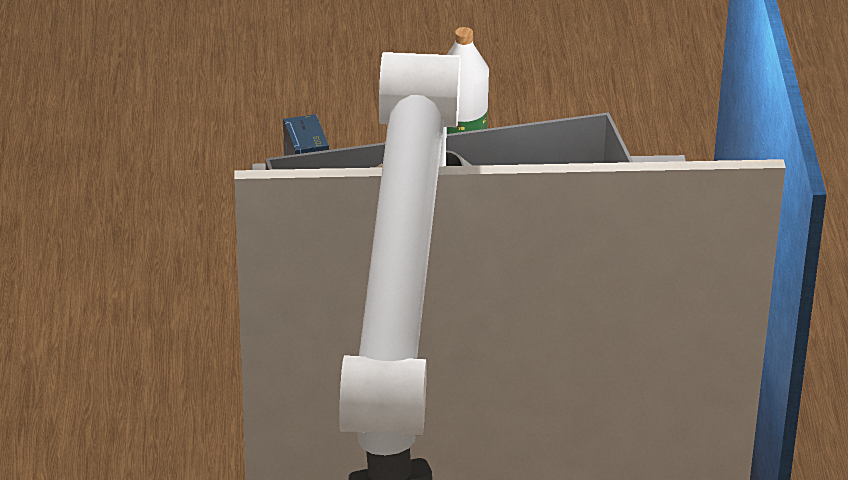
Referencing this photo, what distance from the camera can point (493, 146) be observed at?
486.2 cm

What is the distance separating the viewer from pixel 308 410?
4.346 meters

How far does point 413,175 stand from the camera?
3.933 metres

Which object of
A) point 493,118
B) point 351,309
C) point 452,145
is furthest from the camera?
point 493,118

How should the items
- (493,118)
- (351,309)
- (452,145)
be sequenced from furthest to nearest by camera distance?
(493,118)
(452,145)
(351,309)

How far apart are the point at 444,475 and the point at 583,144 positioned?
2.443 ft

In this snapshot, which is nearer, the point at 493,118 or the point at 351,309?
the point at 351,309

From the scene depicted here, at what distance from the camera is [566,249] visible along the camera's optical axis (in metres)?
4.172

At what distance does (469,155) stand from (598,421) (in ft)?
2.174

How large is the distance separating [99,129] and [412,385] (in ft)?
9.934

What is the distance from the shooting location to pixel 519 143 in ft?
15.981

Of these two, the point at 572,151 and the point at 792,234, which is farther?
the point at 572,151

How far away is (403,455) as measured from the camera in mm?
3833

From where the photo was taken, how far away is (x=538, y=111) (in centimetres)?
673.7

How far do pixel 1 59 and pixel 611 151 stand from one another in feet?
7.947

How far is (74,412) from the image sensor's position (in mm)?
5895

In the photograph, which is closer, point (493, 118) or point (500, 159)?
point (500, 159)

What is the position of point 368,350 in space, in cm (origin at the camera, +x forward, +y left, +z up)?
(380.8, 7.4, -14.8)

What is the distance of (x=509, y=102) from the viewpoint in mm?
6763

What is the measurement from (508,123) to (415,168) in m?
2.772

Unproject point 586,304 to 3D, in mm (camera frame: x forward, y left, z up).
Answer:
(4240, -242, -96)

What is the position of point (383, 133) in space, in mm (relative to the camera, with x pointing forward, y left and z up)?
(6661, 95, 249)

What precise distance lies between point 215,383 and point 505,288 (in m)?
1.858
